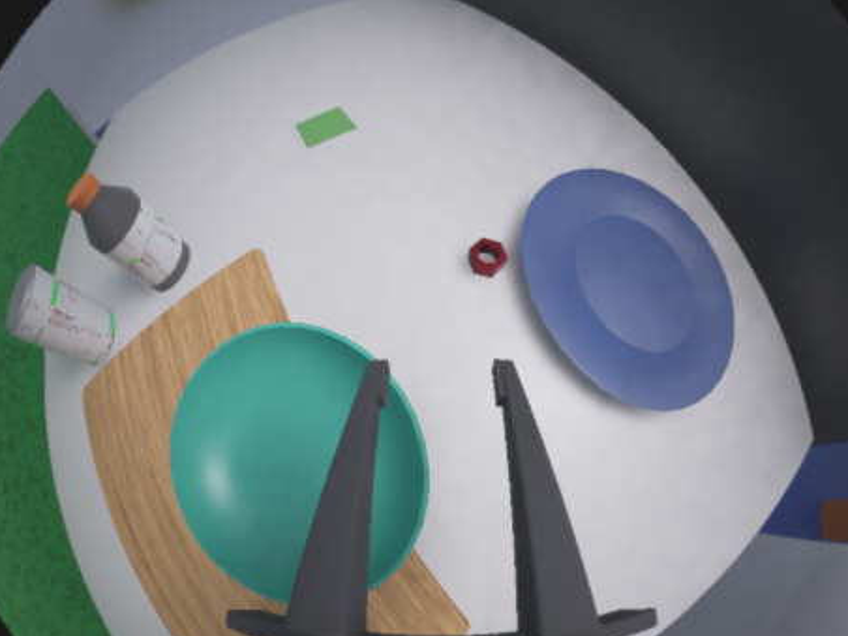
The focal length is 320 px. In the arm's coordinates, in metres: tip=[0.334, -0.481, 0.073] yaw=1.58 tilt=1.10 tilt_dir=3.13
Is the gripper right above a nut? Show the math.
Nut: pixel (490, 250)
Spot straight below the gripper: (436, 393)
Offset right in the image: about 0.042 m
Offset up in the image: about 0.108 m
Image right, in the arm's axes = (cos(yaw), sin(yaw)) = (cos(1.58), sin(1.58)) = (-0.009, 1.000)
Image up, in the arm's axes = (-sin(yaw), cos(yaw)) = (-1.000, -0.009)
Move = offset right * image right + offset up * image up = 0.042 * (-0.009, 1.000) + 0.108 * (-1.000, -0.009) = (-0.108, 0.041) m
Goal = tip + move = (0.334, -0.481) + (-0.108, 0.041) = (0.226, -0.440) m
Length of the move = sqrt((-0.108)^2 + 0.041^2) = 0.116 m
Lined up (within 0.02 m)? 0.116 >= 0.02, so no
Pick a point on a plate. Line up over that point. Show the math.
Plate: pixel (629, 287)
Spot straight below the gripper: (436, 393)
Offset right in the image: about 0.163 m
Offset up in the image: about 0.084 m
Image right, in the arm's axes = (cos(yaw), sin(yaw)) = (cos(1.58), sin(1.58)) = (-0.009, 1.000)
Image up, in the arm's axes = (-sin(yaw), cos(yaw)) = (-1.000, -0.009)
Move = offset right * image right + offset up * image up = 0.163 * (-0.009, 1.000) + 0.084 * (-1.000, -0.009) = (-0.085, 0.162) m
Goal = tip + move = (0.334, -0.481) + (-0.085, 0.162) = (0.249, -0.319) m
Length of the move = sqrt((-0.085)^2 + 0.162^2) = 0.183 m
Lined up before the move (within 0.02 m)? 0.183 >= 0.02, so no
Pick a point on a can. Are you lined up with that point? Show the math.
Can: pixel (87, 318)
Spot straight below the gripper: (436, 393)
Offset right in the image: about -0.334 m
Offset up in the image: about 0.046 m
Image right, in the arm's axes = (cos(yaw), sin(yaw)) = (cos(1.58), sin(1.58)) = (-0.009, 1.000)
Image up, in the arm's axes = (-sin(yaw), cos(yaw)) = (-1.000, -0.009)
Move = offset right * image right + offset up * image up = -0.334 * (-0.009, 1.000) + 0.046 * (-1.000, -0.009) = (-0.043, -0.334) m
Goal = tip + move = (0.334, -0.481) + (-0.043, -0.334) = (0.291, -0.815) m
Length of the move = sqrt((-0.043)^2 + (-0.334)^2) = 0.337 m
Lined up (within 0.02 m)? 0.337 >= 0.02, so no
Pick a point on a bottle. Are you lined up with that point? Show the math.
Bottle: pixel (130, 233)
Spot straight below the gripper: (436, 393)
Offset right in the image: about -0.240 m
Offset up in the image: about 0.100 m
Image right, in the arm's axes = (cos(yaw), sin(yaw)) = (cos(1.58), sin(1.58)) = (-0.009, 1.000)
Image up, in the arm's axes = (-sin(yaw), cos(yaw)) = (-1.000, -0.009)
Move = offset right * image right + offset up * image up = -0.240 * (-0.009, 1.000) + 0.100 * (-1.000, -0.009) = (-0.098, -0.241) m
Goal = tip + move = (0.334, -0.481) + (-0.098, -0.241) = (0.236, -0.722) m
Length of the move = sqrt((-0.098)^2 + (-0.241)^2) = 0.260 m
Lined up (within 0.02 m)? 0.260 >= 0.02, so no
